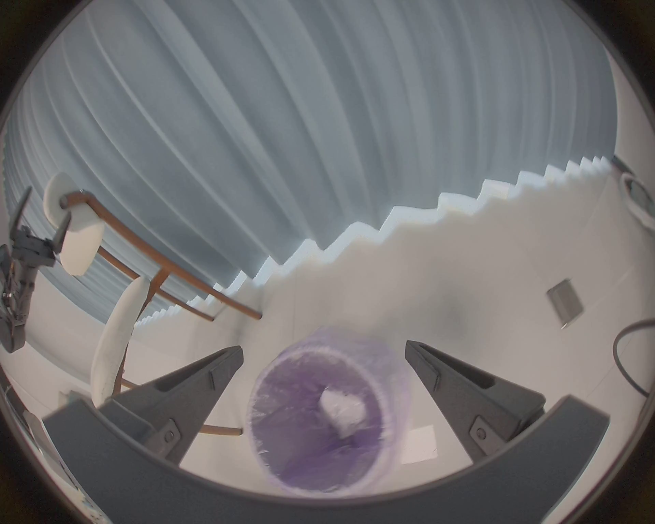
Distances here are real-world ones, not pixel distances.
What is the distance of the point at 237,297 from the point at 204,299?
320mm

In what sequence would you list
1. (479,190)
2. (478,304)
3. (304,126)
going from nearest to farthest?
(478,304)
(304,126)
(479,190)

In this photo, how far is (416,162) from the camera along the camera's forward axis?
0.461m

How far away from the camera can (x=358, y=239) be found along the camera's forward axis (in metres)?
0.689

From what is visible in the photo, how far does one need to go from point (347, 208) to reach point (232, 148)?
17.37 inches

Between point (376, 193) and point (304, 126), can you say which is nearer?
point (304, 126)

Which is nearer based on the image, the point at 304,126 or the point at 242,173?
the point at 304,126

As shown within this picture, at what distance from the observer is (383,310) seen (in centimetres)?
48.1

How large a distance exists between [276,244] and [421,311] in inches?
21.88

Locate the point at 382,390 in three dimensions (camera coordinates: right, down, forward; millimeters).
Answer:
(71, 164, 191)

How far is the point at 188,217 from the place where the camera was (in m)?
0.521

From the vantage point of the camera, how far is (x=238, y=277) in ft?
2.830

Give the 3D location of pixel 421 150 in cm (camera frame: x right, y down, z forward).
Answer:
(27.3, -32.5, 42.0)

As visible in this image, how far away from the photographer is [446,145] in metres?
0.418

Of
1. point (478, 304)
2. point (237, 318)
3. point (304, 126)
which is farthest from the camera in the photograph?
point (237, 318)

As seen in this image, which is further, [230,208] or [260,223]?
[260,223]

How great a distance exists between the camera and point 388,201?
2.002 feet

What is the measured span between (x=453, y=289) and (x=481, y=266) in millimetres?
117

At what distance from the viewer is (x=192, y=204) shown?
1.694ft

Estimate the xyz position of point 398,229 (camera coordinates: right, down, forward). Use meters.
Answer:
(0.272, -0.126, 0.631)

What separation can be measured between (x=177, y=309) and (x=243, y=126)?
1.345 m

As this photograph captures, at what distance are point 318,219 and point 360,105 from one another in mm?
374

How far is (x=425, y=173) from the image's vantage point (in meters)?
0.474
